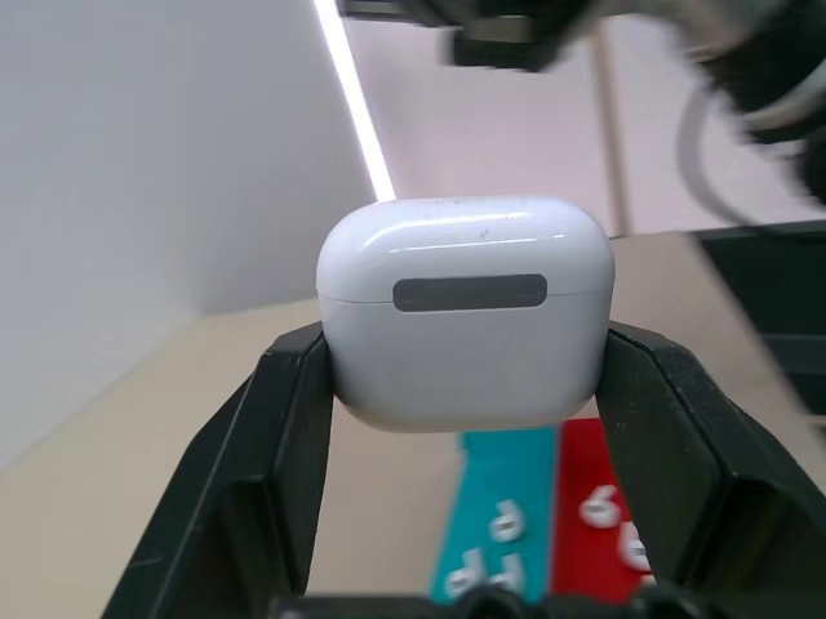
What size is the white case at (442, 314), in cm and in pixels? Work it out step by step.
Actual size ≈ 4.9 cm
Endpoints: (323, 319), (608, 309)
Apparent size = √((608 - 323)² + (319 - 309)²) = 285 px
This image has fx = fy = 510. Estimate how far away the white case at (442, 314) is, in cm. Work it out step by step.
Depth = focal length · actual size / apparent size = 510 · 4.9 / 285 = 8.8 cm
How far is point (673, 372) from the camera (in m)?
0.074
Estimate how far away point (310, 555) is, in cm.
7.3
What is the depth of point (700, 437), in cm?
6.3
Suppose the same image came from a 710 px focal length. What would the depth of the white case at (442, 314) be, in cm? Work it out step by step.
Depth = focal length · actual size / apparent size = 710 · 4.9 / 285 = 12.2 cm
